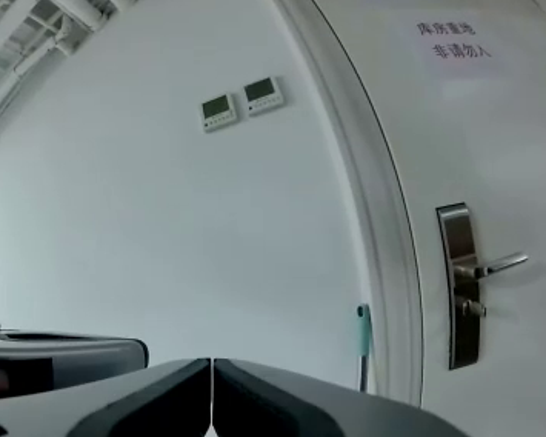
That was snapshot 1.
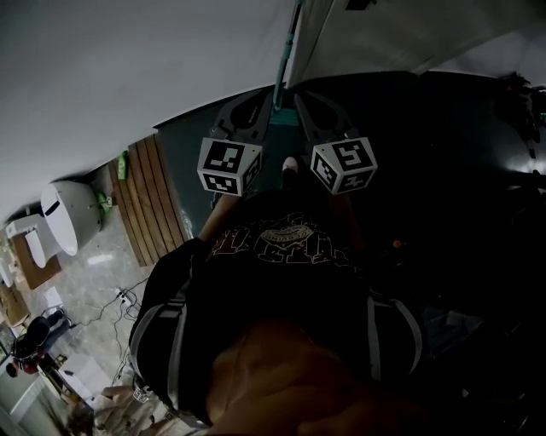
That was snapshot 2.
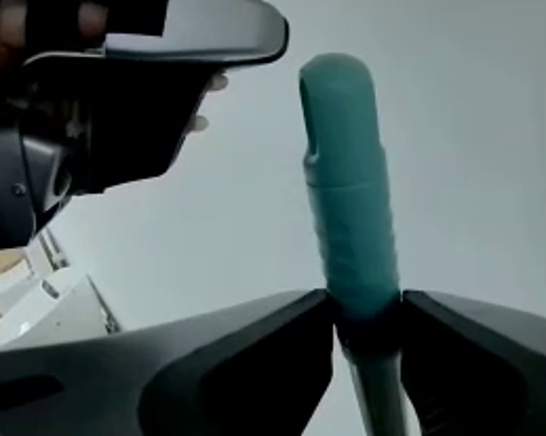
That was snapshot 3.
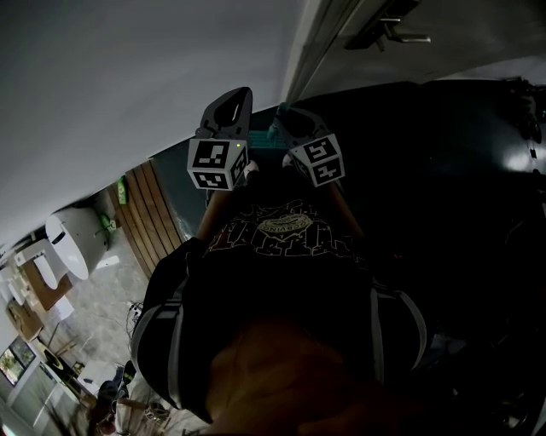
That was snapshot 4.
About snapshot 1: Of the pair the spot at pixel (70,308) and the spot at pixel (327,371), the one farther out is the spot at pixel (70,308).
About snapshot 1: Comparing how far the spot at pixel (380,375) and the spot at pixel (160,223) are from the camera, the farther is the spot at pixel (160,223).
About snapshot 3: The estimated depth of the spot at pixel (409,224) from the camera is 28.3 cm.
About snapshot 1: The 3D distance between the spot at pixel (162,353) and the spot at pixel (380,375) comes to 51.7 cm.
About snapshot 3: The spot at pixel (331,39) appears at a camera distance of 24.1 cm.
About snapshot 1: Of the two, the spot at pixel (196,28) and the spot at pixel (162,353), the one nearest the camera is the spot at pixel (162,353).
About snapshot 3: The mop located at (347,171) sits 8.5 cm from the camera.
